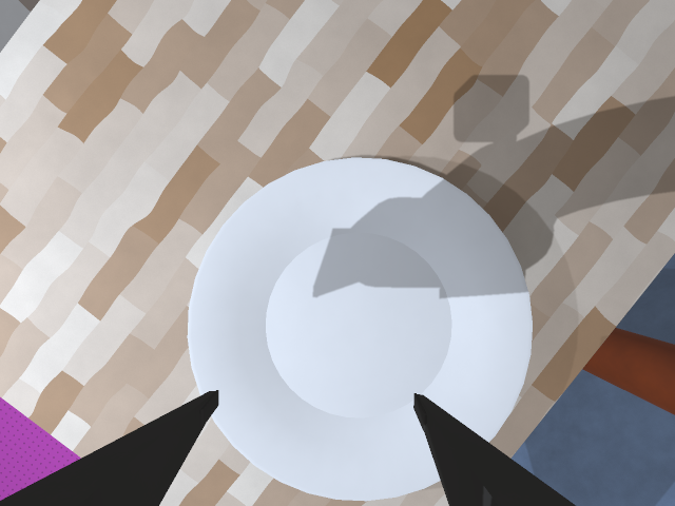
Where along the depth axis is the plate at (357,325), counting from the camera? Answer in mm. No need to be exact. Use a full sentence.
The camera is separated from the plate at (357,325) by 232 mm.
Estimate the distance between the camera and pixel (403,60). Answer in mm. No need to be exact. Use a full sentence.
From the viewpoint of this photo, pixel (403,60) is 233 mm away.
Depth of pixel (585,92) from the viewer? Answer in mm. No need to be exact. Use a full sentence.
Looking through the camera, pixel (585,92) is about 234 mm away.
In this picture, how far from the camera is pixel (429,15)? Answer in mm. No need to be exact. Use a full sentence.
Pixel (429,15) is at a depth of 232 mm.
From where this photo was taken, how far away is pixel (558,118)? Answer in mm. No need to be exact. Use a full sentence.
In camera coordinates, pixel (558,118) has a depth of 234 mm.
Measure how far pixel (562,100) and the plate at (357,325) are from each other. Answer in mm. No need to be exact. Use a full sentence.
Pixel (562,100) and the plate at (357,325) sit about 244 mm from each other.
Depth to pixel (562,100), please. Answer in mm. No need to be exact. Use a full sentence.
Looking through the camera, pixel (562,100) is about 234 mm away.
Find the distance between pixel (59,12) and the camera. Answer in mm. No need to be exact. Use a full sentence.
The depth at pixel (59,12) is 231 mm.
